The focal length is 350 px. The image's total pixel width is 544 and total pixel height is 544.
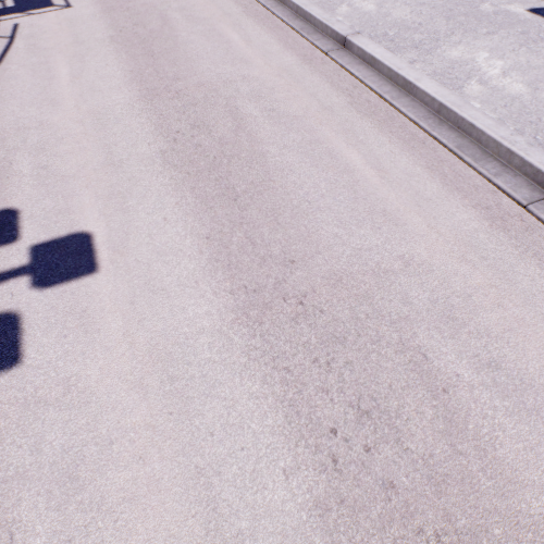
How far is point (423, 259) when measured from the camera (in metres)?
4.15

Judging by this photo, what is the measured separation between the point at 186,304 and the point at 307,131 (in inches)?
142

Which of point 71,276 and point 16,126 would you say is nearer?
point 71,276

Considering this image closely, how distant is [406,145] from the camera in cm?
551

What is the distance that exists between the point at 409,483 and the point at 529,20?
392 inches

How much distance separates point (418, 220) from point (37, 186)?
17.2 feet

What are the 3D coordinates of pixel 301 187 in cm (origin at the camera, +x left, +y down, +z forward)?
(-39, -115, 488)

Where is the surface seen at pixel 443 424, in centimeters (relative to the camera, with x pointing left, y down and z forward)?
(-144, 131, 304)

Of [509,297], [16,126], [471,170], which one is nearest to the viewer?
[509,297]

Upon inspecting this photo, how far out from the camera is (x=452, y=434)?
3.00 m

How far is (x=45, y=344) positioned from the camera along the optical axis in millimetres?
3358

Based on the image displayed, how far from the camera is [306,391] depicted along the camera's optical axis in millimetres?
3171

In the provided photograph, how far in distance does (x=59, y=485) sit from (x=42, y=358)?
3.97ft

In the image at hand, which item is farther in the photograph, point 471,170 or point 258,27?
point 258,27

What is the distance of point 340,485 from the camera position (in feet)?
8.95

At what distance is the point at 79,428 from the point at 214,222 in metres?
2.70

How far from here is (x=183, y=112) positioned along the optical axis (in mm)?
6050

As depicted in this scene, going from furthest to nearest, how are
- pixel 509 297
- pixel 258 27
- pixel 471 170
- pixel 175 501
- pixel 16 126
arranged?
1. pixel 258 27
2. pixel 16 126
3. pixel 471 170
4. pixel 509 297
5. pixel 175 501

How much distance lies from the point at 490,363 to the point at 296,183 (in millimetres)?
3109

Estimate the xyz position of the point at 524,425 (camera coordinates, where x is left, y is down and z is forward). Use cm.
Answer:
(-212, 130, 306)

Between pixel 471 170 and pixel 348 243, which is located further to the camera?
pixel 471 170

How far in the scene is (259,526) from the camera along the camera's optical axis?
8.34ft

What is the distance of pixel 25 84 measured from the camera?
21.9 feet
